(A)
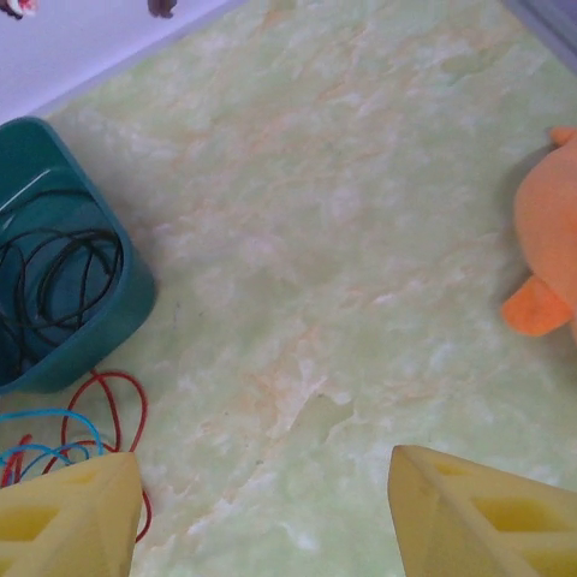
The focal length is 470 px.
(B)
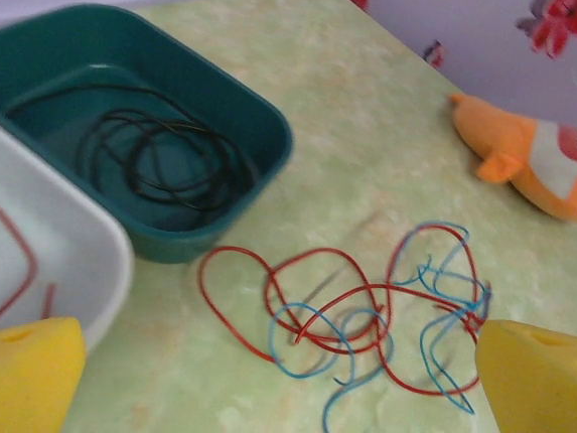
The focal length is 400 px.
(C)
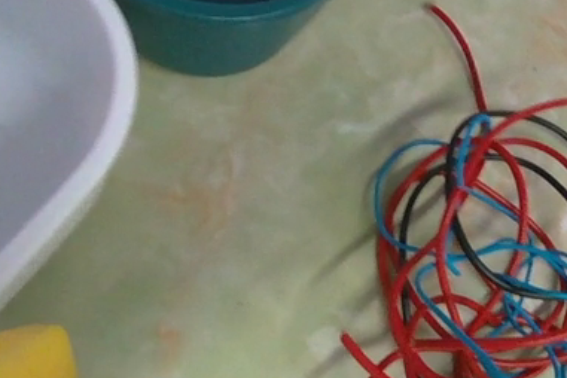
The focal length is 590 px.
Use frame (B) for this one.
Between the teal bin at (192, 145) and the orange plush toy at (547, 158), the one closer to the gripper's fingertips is the teal bin.
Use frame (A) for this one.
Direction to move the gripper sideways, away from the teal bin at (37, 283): right.
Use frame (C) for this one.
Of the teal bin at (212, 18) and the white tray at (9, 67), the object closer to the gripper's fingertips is the teal bin.
